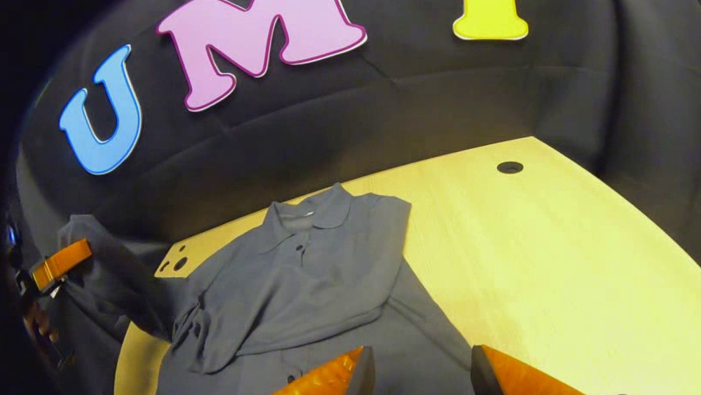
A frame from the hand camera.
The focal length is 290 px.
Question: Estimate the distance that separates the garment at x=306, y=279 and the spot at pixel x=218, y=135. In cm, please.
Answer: 37.2

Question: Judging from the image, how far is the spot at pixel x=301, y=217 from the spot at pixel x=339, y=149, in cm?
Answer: 17.6

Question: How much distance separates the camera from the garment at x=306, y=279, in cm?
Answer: 37.5

